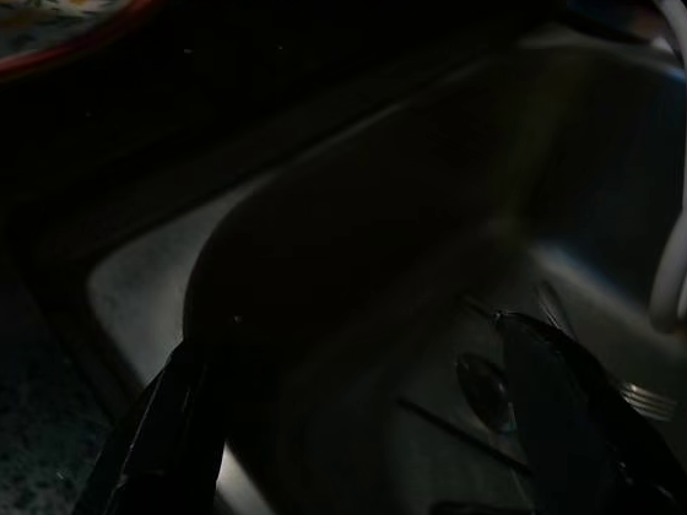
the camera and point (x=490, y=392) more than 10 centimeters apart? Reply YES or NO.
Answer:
YES
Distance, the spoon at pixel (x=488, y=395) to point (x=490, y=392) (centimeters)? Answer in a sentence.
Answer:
Measured in 3D, the distance from the spoon at pixel (x=488, y=395) to point (x=490, y=392) is 0.2 centimeters.
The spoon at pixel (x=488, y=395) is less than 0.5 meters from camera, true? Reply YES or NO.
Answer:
YES
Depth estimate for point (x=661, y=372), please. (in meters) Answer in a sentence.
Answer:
Point (x=661, y=372) lies at roughly 0.379 meters from the camera.
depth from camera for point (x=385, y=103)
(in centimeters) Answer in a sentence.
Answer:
Looking through the camera, point (x=385, y=103) is about 26.4 centimeters away.
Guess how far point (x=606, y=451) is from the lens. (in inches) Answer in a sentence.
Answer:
The camera sees point (x=606, y=451) at a depth of 2.8 inches.
